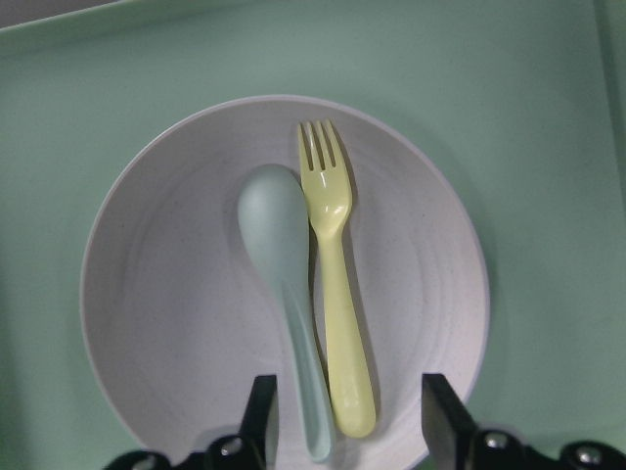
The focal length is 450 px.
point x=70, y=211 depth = 25.5 cm
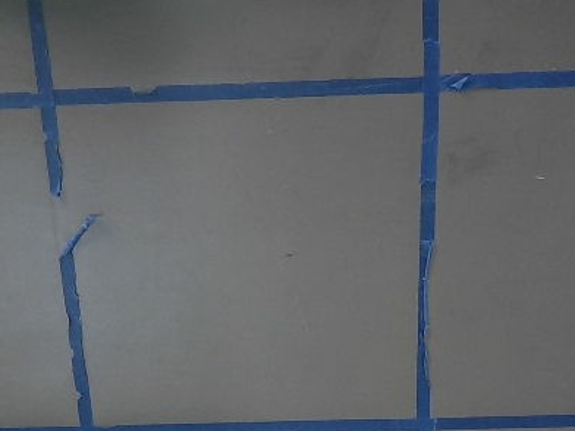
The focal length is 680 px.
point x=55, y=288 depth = 46.7 cm
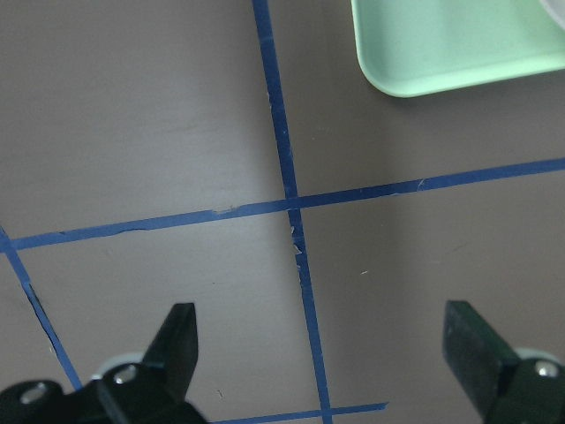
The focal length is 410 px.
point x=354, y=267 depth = 35.0 cm
